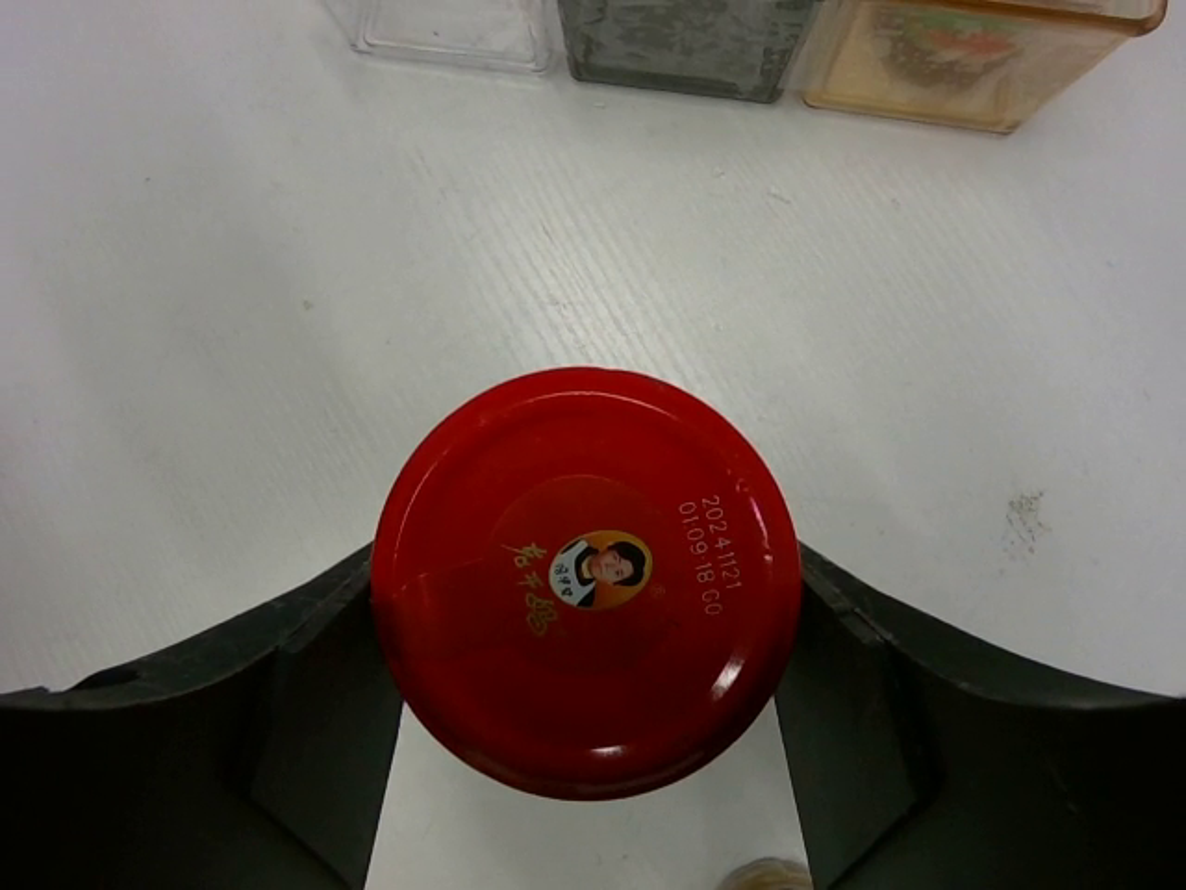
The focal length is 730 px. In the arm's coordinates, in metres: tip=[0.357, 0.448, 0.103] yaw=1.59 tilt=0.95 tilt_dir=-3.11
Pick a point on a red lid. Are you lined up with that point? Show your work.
Red lid: pixel (588, 577)
Spot straight below the gripper: (587, 544)
Offset right in the picture ≈ 0.002 m
Offset up in the picture ≈ -0.003 m
Picture right, in the arm's axes = (cos(yaw), sin(yaw)) = (cos(1.59), sin(1.59)) = (-0.019, 1.000)
Picture up, in the arm's axes = (-sin(yaw), cos(yaw)) = (-1.000, -0.019)
Move = offset right × picture right + offset up × picture up = 0.002 × (-0.019, 1.000) + (-0.003) × (-1.000, -0.019) = (0.003, 0.002) m
Target = tip + move = (0.357, 0.448) + (0.003, 0.002) = (0.360, 0.450) m
Distance to move = √(0.003² + 0.002²) = 0.004 m
Lined up (within 0.02 m)? 0.004 < 0.02, so yes
